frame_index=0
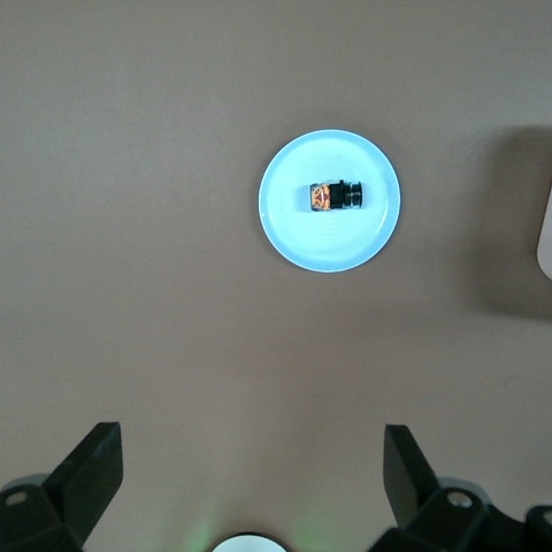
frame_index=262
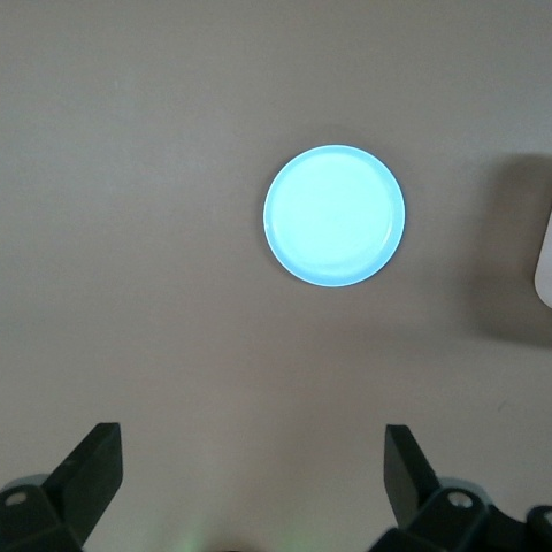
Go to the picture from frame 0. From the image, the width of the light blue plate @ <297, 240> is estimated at 18.6 centimeters.
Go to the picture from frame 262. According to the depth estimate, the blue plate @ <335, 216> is 60.1 centimeters from the camera.
